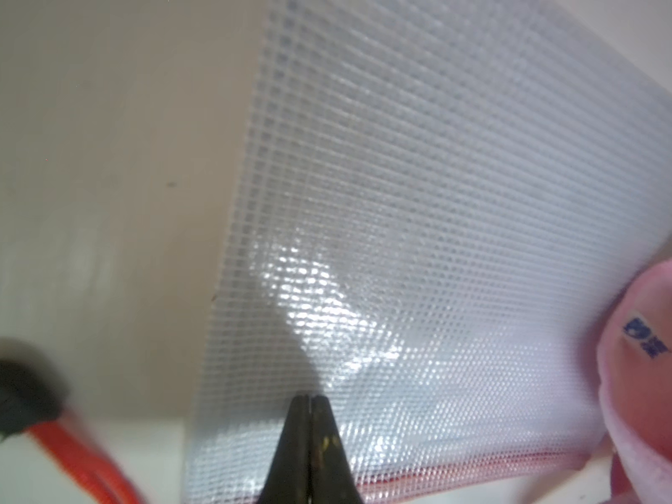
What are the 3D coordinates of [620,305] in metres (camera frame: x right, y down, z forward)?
(0.117, 0.021, 0.129)

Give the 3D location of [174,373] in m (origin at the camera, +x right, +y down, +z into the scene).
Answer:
(-0.043, 0.030, 0.072)

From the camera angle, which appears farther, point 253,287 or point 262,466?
point 262,466

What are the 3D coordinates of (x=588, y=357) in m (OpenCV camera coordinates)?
(0.117, 0.046, 0.144)

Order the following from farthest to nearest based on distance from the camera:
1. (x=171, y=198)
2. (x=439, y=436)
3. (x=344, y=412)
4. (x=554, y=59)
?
(x=439, y=436), (x=344, y=412), (x=554, y=59), (x=171, y=198)

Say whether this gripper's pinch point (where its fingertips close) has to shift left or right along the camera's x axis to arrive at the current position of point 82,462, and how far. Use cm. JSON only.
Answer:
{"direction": "left", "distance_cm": 6.0}

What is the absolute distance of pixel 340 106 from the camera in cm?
6.6

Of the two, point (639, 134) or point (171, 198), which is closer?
point (171, 198)

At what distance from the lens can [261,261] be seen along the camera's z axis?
7.2cm

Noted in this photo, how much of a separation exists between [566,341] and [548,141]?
88 mm

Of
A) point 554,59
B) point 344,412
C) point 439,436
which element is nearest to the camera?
point 554,59

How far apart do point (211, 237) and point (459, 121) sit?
7.0 cm

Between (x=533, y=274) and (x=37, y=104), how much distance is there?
0.14 meters

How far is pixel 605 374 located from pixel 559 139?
101 mm

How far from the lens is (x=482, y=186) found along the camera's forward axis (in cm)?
8.7

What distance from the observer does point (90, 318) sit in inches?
2.30

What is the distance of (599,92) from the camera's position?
0.09m

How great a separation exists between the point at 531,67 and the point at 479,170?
1.04 inches

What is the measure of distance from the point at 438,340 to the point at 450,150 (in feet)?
0.20

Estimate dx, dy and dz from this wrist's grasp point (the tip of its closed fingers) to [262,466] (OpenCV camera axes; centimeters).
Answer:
(-1.7, 2.1, 0.2)

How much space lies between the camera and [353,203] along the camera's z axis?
76 millimetres

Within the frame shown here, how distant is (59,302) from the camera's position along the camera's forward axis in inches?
2.16

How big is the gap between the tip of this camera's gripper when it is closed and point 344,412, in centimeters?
1.6

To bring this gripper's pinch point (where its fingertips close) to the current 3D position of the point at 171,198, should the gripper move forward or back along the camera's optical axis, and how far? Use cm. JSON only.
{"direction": "back", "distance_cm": 3.8}

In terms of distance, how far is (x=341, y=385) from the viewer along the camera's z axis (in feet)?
0.33

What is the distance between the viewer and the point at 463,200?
8.7cm

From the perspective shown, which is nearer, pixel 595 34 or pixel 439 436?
pixel 595 34
